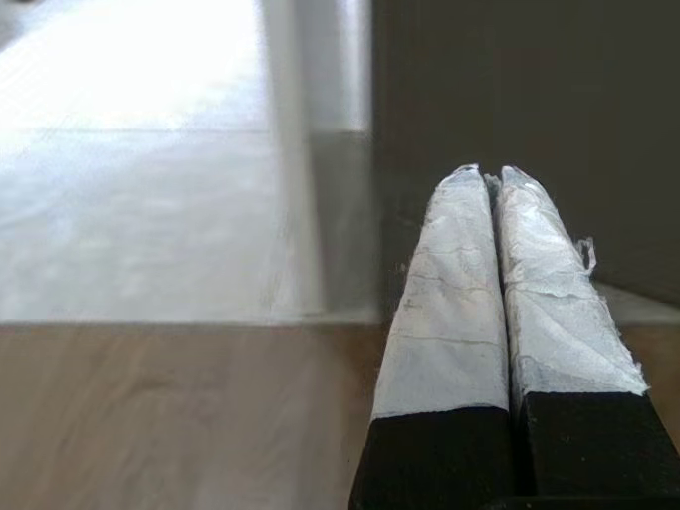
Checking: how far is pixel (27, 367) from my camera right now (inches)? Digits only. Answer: 42.3
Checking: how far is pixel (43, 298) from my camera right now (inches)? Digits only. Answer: 46.5
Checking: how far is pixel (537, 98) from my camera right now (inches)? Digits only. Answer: 13.0
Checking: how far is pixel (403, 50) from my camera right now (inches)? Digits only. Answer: 14.0
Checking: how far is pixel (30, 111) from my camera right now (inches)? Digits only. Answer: 65.7
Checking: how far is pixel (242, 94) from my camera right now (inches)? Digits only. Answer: 66.3
